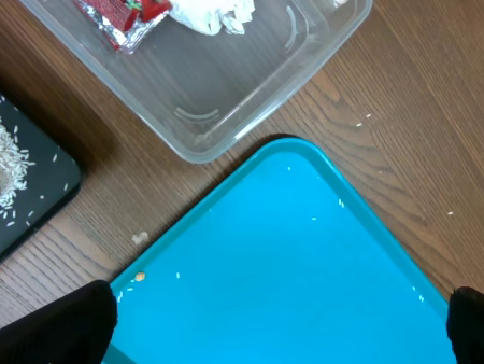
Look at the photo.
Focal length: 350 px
How far do I need to slide sideways to line up with the black tray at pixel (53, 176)? Use cm. Digits only. Count right as positive.

-19.8

How far do I need to slide sideways to line up with the white napkin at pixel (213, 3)? Use cm. Digits only. Count right as positive.

-5.6

What's the remaining forward stroke to the white napkin? Use cm. Digits only.

23.9

Forward gap along the gripper's pointing direction between gripper tips and the black tray? Use cm. Digits only.

19.7

